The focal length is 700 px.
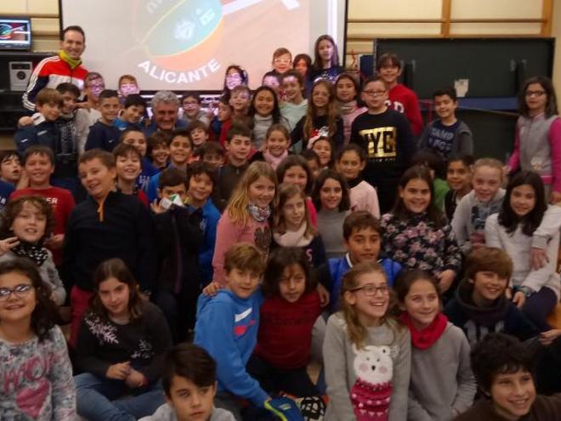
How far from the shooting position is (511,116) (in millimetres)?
7022

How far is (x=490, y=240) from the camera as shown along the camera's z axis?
3.55 metres

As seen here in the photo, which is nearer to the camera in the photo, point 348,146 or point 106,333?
point 106,333

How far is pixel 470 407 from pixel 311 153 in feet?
6.79

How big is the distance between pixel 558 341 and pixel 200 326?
4.66ft

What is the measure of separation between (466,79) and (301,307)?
474cm

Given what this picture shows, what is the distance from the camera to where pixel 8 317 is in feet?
7.38

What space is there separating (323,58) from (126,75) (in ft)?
5.93

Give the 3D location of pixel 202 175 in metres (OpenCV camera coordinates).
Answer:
(-0.40, -0.18, 3.54)

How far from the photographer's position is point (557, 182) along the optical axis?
451 cm

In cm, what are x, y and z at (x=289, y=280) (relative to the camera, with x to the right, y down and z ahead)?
(4, 29, 293)

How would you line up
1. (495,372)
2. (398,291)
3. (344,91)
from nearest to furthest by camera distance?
1. (495,372)
2. (398,291)
3. (344,91)

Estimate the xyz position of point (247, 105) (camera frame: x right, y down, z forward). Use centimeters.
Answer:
(-24, -76, 504)

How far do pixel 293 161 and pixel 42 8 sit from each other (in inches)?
160

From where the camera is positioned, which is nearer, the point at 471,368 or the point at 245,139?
the point at 471,368

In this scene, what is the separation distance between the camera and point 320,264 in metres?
3.37

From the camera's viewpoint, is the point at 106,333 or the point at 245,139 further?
the point at 245,139

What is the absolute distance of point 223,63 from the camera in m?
6.72

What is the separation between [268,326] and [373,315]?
574 millimetres

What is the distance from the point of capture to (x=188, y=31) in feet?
21.8

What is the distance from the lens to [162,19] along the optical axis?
660 centimetres

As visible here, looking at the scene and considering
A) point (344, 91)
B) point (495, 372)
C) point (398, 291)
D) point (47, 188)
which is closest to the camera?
point (495, 372)

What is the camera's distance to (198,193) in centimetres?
354
